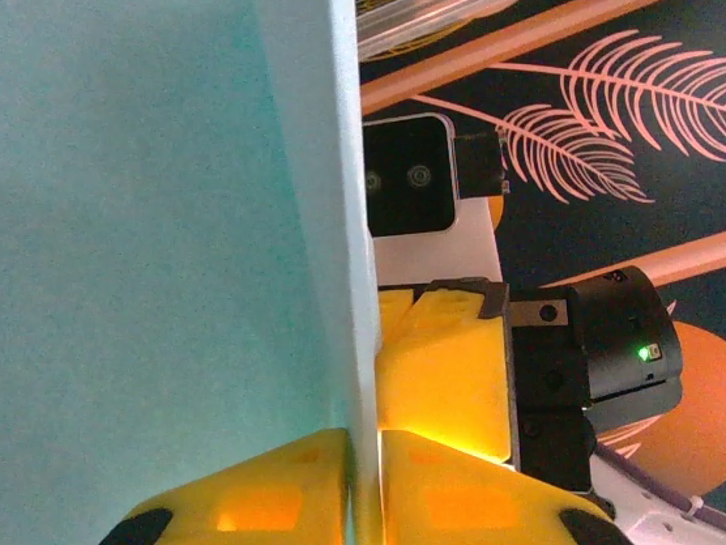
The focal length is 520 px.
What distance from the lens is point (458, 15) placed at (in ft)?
2.31

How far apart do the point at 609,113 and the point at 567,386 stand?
2.031 ft

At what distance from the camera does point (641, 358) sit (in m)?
0.23

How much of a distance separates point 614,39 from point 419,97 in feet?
0.86

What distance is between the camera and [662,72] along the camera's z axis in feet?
2.18

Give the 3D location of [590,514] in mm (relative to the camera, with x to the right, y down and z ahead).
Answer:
(28, 30, 64)

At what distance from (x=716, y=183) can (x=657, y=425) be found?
31.7cm

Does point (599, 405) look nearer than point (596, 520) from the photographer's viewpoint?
No

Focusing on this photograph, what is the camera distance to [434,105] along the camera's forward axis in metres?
0.73

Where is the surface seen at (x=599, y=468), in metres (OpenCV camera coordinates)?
(0.133, 0.110, 0.291)

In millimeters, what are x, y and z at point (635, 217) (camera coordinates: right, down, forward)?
(354, -71, 673)

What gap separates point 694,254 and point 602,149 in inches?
6.92

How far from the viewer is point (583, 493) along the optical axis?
0.16 metres

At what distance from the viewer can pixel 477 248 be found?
198 mm

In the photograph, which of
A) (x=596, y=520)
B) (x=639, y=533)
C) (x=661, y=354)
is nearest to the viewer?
(x=596, y=520)

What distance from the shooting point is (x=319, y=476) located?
0.07m

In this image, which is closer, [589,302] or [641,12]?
[589,302]

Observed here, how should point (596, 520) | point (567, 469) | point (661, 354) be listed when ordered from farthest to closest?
point (661, 354) → point (567, 469) → point (596, 520)

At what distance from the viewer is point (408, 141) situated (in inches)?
7.18

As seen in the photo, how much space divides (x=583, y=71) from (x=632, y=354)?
573mm

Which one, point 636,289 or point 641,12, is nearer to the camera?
point 636,289

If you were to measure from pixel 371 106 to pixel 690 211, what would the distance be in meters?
0.45

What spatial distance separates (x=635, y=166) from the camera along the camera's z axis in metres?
0.67
